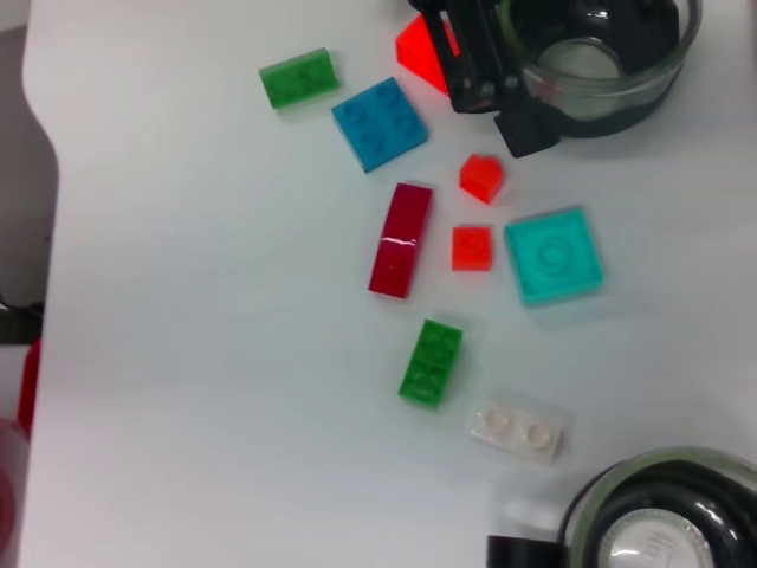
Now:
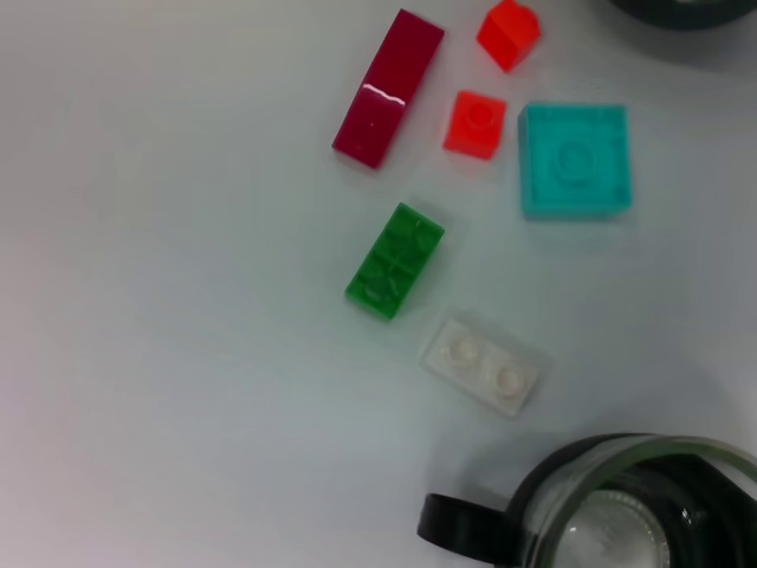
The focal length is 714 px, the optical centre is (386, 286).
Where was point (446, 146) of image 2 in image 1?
[453, 268]
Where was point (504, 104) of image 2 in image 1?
[489, 229]
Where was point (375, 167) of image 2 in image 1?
[403, 296]
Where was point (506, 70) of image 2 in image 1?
[487, 202]
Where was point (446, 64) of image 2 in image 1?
[441, 208]
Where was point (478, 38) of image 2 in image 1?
[460, 185]
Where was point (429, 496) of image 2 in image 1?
[489, 537]
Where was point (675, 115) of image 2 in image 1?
[627, 202]
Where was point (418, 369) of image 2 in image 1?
[467, 441]
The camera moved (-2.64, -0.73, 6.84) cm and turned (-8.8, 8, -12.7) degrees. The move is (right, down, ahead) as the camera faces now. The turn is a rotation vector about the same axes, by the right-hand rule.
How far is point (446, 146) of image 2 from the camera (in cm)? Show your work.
Same point in image 1: (453, 268)
Lens distortion: small
Without the rotation = (453, 268) rotated by (8.8, -8, 12.7) degrees = (369, 162)
Disparity in x = 369 - 446 = -77 px
Pixels from centre = 369 - 386 = -17 px
Depth = (focal length * move right - pixels from centre * move ahead) / disparity = (714 * (-2.64) - (-17) * 6.84) / (-77) = (-1884.96 - (-116.28)) / (-77) = -1768.68 / (-77) = 23.0 cm
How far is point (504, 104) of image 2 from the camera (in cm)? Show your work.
Same point in image 1: (489, 229)
Lens distortion: small
Without the rotation = (489, 229) rotated by (8.8, -8, 12.7) degrees = (413, 132)
Disparity in x = 413 - 504 = -91 px
Pixels from centre = 413 - 386 = 27 px
Depth = (focal length * move right - pixels from centre * move ahead) / disparity = (714 * (-2.64) - 27 * 6.84) / (-91) = (-1884.96 - 184.68) / (-91) = -2069.64 / (-91) = 22.7 cm
